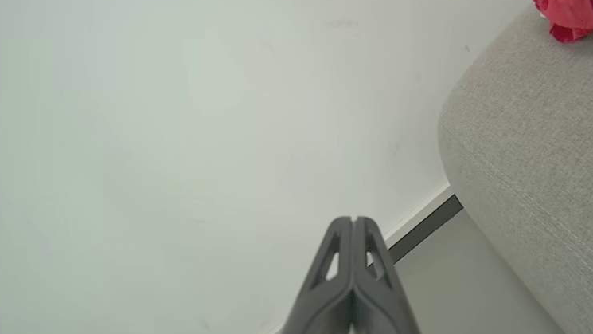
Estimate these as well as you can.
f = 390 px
Query: How far back from the lens is the spot at column 96, row 331?
[A] 85.6 cm
[B] 145.0 cm
[C] 245.8 cm
Result: A
Query: Depth of the spot at column 170, row 198 from the viewer?
[A] 45.8 cm
[B] 28.6 cm
[C] 73.6 cm
Result: C
Query: How far does the camera sit from the spot at column 407, row 164?
[A] 41.0 cm
[B] 71.9 cm
[C] 221.2 cm
[D] 126.1 cm
Result: B
Query: Camera distance of the spot at column 99, row 68?
[A] 234.4 cm
[B] 64.7 cm
[C] 152.6 cm
[D] 99.3 cm
Result: B
Query: please estimate depth for the spot at column 182, row 194
[A] 73.2 cm
[B] 131.6 cm
Result: A
Query: How far away from the viewer does the spot at column 316, row 117 sit?
[A] 38.8 cm
[B] 68.0 cm
Result: B
Query: Guess how far the spot at column 129, row 175 is from the lens.
[A] 151.9 cm
[B] 33.7 cm
[C] 71.6 cm
[D] 15.9 cm
Result: C
